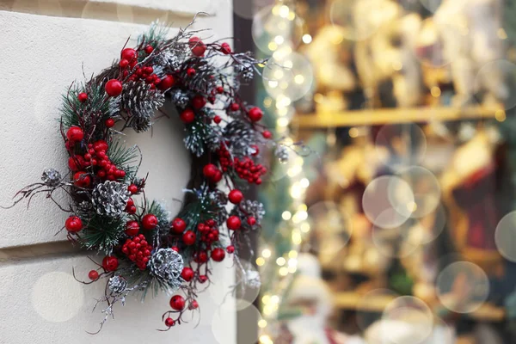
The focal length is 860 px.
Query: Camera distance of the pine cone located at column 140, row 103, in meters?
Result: roughly 1.096 meters
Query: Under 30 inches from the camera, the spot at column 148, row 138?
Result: no
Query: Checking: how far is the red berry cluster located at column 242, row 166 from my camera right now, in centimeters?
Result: roughly 122.7 centimeters
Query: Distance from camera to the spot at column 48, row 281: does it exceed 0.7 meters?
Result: yes
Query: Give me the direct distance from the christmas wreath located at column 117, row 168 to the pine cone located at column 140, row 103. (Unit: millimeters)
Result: roughly 88 millimeters
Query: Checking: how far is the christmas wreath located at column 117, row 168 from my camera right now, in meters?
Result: roughly 1.087 meters
